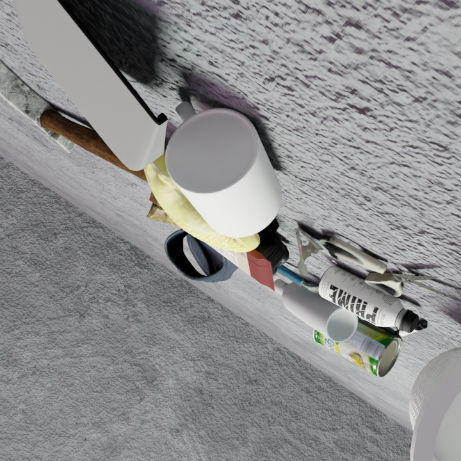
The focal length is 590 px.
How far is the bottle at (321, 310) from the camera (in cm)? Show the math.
Opposite edges: (274, 285), (356, 330)
Actual size ≈ 14.2 cm
Size in pixels = √((356 - 274)² + (330 - 285)²) = 94 px
Distance from the camera = focal length × actual size / size in pixels = 590 × 14.2 / 94 = 89.1 cm
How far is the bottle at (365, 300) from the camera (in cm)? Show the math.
Opposite edges: (321, 275), (421, 329)
Actual size ≈ 12.9 cm
Size in pixels = √((421 - 321)² + (329 - 275)²) = 114 px
Distance from the camera = focal length × actual size / size in pixels = 590 × 12.9 / 114 = 66.8 cm
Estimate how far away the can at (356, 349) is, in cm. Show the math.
Opposite edges: (313, 330), (391, 369)
Actual size ≈ 13.2 cm
Size in pixels = √((391 - 313)² + (369 - 330)²) = 87 px
Distance from the camera = focal length × actual size / size in pixels = 590 × 13.2 / 87 = 89.5 cm
